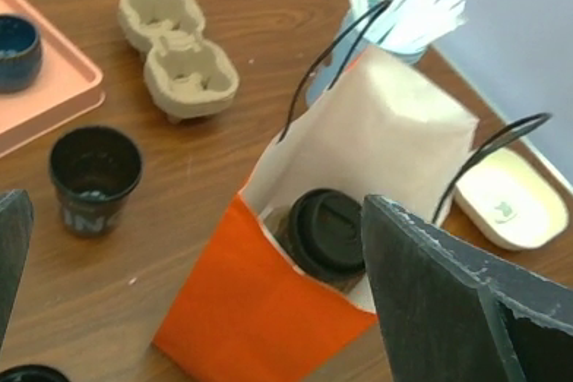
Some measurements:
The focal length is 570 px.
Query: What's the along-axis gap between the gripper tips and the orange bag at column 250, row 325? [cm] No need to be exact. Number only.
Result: 8
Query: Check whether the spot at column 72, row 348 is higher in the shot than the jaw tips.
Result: no
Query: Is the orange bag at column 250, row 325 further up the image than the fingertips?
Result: no
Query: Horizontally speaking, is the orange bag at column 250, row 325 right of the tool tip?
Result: yes
